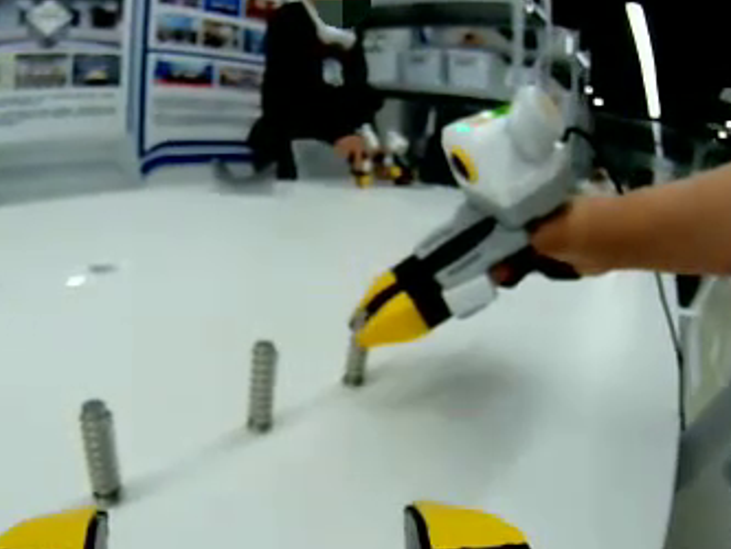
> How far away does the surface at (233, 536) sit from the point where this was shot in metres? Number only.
0.186
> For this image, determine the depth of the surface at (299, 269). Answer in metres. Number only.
0.584
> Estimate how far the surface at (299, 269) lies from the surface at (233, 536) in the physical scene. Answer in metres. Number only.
0.420
